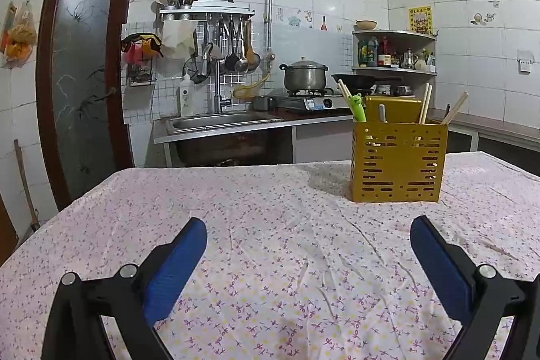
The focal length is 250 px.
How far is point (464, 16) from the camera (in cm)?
152.5
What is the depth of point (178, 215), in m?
0.325
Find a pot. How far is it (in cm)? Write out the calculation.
Location: (306, 75)
Opposite edges: (284, 76), (325, 73)
Apparent size = sqrt((325 - 284)^2 + (76 - 73)^2) = 41 px
Real size: about 23.6 cm
Distance from the camera = focal length * real size / apparent size = 250 * 23.6 / 41 = 143.9 cm
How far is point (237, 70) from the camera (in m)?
1.377
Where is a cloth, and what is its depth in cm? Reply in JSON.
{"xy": [308, 306], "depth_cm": 18.8}
